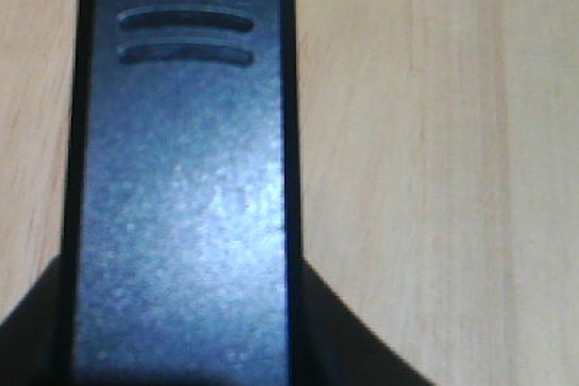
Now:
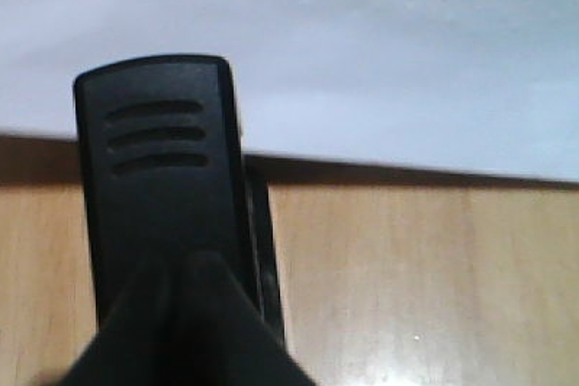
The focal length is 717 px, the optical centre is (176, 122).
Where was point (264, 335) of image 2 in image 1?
on the gripper
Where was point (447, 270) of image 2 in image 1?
[485, 358]
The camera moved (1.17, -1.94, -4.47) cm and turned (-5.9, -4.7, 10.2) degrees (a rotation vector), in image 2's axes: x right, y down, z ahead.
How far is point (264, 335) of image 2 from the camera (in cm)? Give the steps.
Match in image 1: it moves with the camera, so can't triangulate
Estimated depth ~ 9.0 cm
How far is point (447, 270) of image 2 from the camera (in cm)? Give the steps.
Match in image 1: (485, 358)
Lens distortion: small
Corrected for the turn = (485, 358) rotated by (5.9, 4.7, -10.2) degrees = (580, 223)
Parallax in x = 580 - 447 = 133 px
Pixels from centre = 580 - 176 = 404 px
Depth = (focal length * move right - pixels from centre * move ahead) / parallax = (717 * 1.17 - 404 * (-4.47)) / 133 = (838.89 - (-1805.88)) / 133 = 2644.77 / 133 = 19.9 cm
